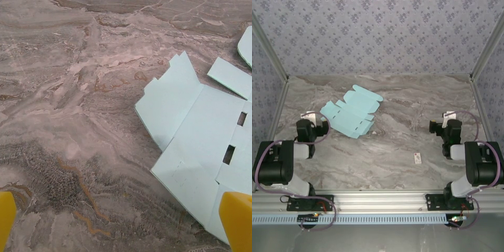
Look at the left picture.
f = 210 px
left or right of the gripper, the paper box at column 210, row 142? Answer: right
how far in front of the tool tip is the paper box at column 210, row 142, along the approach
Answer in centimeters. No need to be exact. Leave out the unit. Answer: 8
